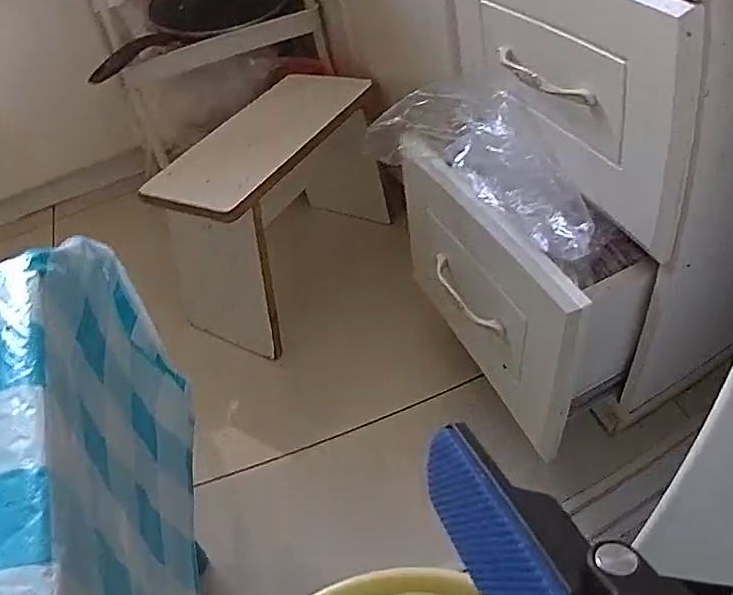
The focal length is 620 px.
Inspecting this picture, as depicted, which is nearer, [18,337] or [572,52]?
[18,337]

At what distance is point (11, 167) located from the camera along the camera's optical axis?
1.146 meters

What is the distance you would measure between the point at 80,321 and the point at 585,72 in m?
0.460

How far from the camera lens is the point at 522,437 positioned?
2.420 ft

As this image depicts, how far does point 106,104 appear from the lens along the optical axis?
1154 millimetres

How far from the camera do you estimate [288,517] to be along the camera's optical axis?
685 mm

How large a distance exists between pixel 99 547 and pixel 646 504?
2.001ft

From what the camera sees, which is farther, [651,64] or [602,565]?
[651,64]

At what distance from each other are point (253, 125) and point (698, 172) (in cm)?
62.6

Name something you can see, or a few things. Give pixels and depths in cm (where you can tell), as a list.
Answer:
- low white stool (255, 180): 74.5 cm
- open bottom drawer (495, 300): 61.0 cm
- clear plastic bag (515, 170)

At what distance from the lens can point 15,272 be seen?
1.212 ft

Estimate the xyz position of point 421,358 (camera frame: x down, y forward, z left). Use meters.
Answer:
(0.083, 0.848, -0.078)

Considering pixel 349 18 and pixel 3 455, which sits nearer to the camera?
pixel 3 455

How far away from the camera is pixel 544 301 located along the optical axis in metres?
0.514

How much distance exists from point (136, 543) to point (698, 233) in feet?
1.662

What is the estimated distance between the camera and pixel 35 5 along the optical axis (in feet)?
3.157

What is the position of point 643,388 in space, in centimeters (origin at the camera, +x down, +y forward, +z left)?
(9.6, 61.0, -30.3)

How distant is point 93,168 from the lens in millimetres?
1232
